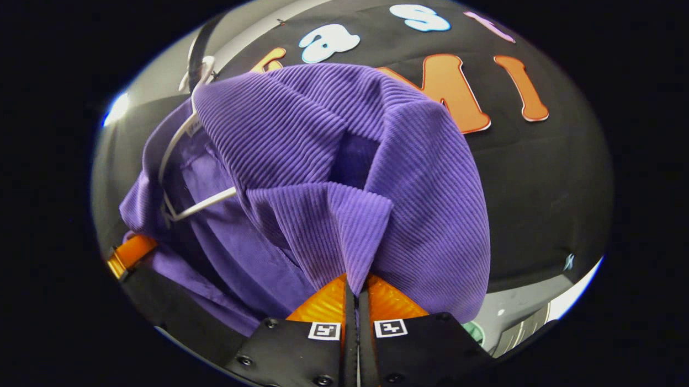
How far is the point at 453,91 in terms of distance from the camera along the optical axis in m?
0.367

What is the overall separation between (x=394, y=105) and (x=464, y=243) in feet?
0.396

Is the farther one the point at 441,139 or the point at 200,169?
the point at 200,169

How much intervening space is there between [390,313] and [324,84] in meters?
0.162

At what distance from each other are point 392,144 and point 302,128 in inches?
2.10

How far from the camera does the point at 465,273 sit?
112mm

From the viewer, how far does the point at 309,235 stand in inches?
4.27

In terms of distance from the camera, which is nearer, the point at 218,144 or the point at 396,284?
the point at 218,144

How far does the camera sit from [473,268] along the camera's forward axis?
111 mm

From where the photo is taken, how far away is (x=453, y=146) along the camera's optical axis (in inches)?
4.01

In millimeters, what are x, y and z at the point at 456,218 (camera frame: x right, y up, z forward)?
(80, -20, 108)

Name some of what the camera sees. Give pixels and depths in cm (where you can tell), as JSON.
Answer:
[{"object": "pale floor", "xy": [524, 312]}, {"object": "green hamper", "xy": [473, 329]}, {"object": "garment", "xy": [337, 177], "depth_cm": 10.6}]

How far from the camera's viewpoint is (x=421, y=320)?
5.5 centimetres

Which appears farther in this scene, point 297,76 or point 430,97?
point 430,97

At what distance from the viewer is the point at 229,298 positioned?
145 mm

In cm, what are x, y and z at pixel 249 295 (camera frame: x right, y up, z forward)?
(-12.8, -15.3, 17.2)

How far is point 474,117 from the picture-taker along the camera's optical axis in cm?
37.8

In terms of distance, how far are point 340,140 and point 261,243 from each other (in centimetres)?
13.8
